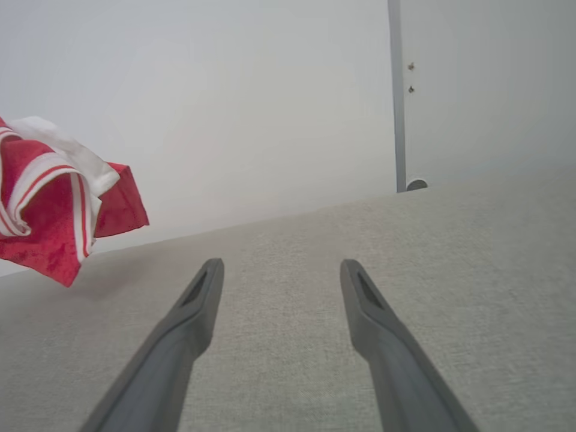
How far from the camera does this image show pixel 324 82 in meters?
0.483

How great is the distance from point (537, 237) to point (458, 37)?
0.397 m

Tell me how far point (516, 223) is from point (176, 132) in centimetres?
49.5

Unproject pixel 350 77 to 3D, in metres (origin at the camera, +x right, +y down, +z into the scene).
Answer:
(0.100, -0.223, 0.481)

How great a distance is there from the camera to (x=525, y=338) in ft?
0.577

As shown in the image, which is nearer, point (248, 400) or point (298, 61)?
point (248, 400)

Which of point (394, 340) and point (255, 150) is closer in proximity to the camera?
point (394, 340)

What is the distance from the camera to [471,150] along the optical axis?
573mm

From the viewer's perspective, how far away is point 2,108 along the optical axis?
48.5 centimetres

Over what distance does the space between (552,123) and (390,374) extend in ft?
2.287

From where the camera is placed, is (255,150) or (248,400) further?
(255,150)

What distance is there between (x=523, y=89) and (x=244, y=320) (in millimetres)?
614

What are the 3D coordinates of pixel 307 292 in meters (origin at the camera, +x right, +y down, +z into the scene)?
(0.016, 0.063, 0.244)

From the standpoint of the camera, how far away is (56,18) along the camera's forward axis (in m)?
0.431

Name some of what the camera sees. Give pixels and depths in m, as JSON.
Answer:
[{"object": "jersey", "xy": [44, 204], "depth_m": 0.248}, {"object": "grey carpeted floor", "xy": [434, 270], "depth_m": 0.236}]

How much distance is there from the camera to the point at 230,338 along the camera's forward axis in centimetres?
21.9

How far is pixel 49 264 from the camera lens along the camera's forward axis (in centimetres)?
24.5

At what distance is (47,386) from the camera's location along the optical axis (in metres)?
0.218
